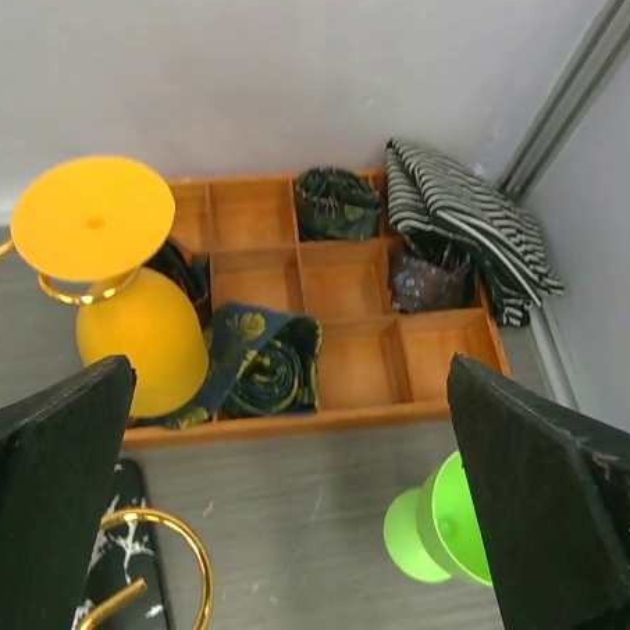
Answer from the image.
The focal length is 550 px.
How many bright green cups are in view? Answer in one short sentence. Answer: There is one bright green cup in view.
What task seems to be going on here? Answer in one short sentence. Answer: The gripper seems to be sorting rolled or folded ties and cloths into a divided organizer.
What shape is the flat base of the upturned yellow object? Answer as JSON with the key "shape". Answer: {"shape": "round"}
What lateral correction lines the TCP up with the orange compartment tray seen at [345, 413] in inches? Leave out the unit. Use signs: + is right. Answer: +1.7
